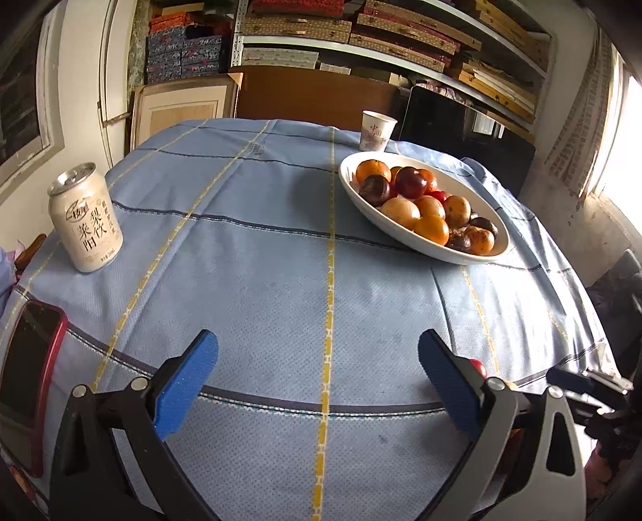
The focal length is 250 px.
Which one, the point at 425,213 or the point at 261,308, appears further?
the point at 425,213

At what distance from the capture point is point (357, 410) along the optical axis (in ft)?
0.449

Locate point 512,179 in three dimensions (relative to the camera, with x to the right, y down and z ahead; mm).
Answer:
(1278, -558, 1170)

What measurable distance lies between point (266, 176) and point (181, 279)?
0.650 feet

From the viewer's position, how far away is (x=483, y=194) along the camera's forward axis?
44.9 centimetres

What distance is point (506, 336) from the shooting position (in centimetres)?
19.4

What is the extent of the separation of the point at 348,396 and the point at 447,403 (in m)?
0.082

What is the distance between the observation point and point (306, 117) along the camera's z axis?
113.4cm

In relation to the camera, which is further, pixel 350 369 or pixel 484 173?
pixel 484 173

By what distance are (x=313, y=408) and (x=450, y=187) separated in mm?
403

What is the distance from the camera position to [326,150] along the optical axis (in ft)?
1.448

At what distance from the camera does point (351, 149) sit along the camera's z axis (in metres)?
0.474

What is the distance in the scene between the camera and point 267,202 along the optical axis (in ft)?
0.907

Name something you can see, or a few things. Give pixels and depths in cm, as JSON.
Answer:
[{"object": "blue tablecloth", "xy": [257, 280], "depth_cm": 19.8}]

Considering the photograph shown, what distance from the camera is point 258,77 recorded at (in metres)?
0.980

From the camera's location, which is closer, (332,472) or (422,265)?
(332,472)

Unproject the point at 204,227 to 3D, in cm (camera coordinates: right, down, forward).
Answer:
(-11.6, -3.8, 23.2)

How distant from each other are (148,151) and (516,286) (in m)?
0.626
